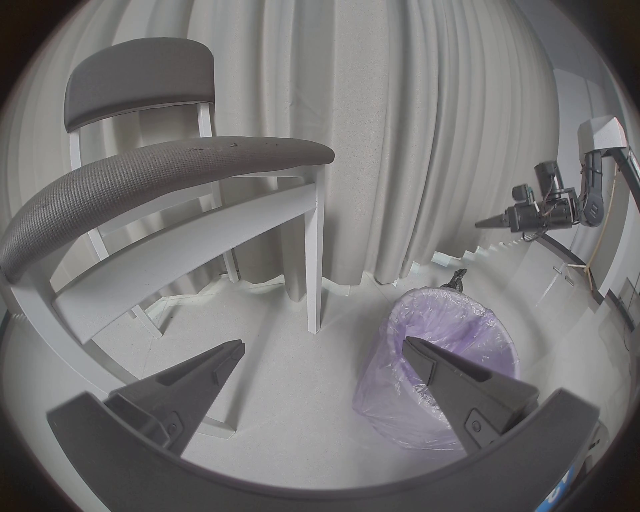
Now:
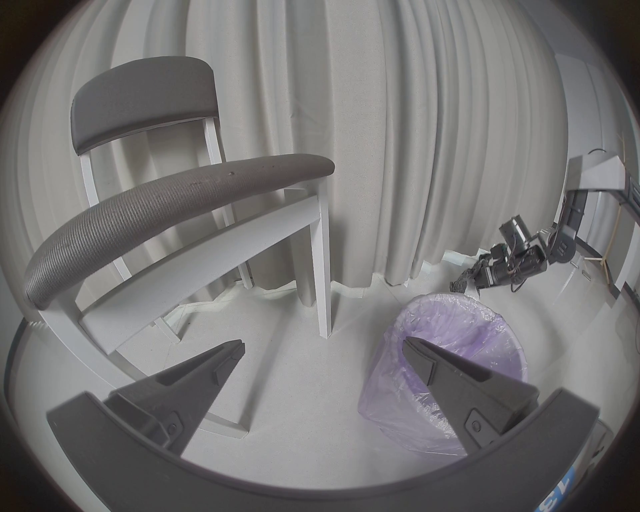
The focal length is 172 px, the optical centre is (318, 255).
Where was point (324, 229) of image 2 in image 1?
[319, 220]
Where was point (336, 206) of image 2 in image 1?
[329, 200]
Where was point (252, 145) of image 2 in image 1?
[247, 132]
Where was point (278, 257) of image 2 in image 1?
[266, 250]
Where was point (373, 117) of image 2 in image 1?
[371, 113]
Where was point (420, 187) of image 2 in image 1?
[413, 186]
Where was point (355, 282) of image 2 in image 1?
[344, 279]
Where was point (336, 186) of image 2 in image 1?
[331, 179]
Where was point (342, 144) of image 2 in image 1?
[339, 138]
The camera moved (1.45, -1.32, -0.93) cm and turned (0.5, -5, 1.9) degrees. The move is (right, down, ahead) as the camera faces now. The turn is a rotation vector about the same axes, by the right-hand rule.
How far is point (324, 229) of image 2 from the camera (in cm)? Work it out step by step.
In image 1: (319, 220)
Lens distortion: small
Corrected for the turn = (319, 220) rotated by (-0.5, 5, -1.9) degrees = (333, 221)
Parallax in x = 333 - 324 = 9 px, too small to triangulate
Depth by eye ≈ 29.6 cm
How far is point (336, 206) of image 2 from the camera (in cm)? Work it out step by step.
In image 1: (329, 200)
Lens distortion: small
Corrected for the turn = (329, 200) rotated by (-0.5, 5, -1.9) degrees = (342, 201)
Parallax in x = 342 - 336 = 6 px, too small to triangulate
Depth by eye ≈ 49.0 cm
